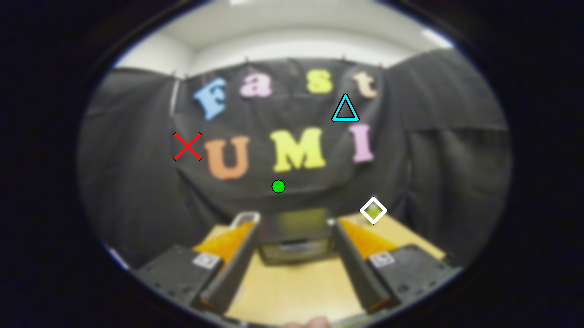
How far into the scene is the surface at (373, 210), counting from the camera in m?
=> Approx. 0.675 metres.
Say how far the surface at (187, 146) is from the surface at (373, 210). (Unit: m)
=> Approx. 1.308 metres.
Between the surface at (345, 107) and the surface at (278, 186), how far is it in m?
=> Approx. 0.792 metres.
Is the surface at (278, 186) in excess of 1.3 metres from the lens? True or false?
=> False.
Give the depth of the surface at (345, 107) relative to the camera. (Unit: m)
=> Approx. 0.933 metres.
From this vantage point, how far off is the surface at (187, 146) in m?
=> Approx. 0.856 metres.
